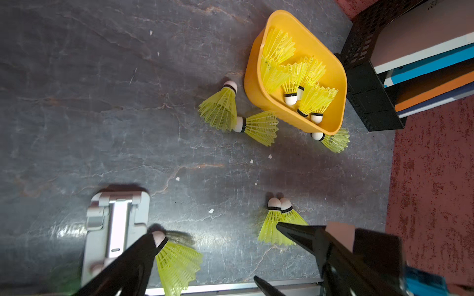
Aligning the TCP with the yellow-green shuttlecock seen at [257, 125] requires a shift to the right.
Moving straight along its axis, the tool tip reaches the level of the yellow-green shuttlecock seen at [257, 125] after 22 cm.
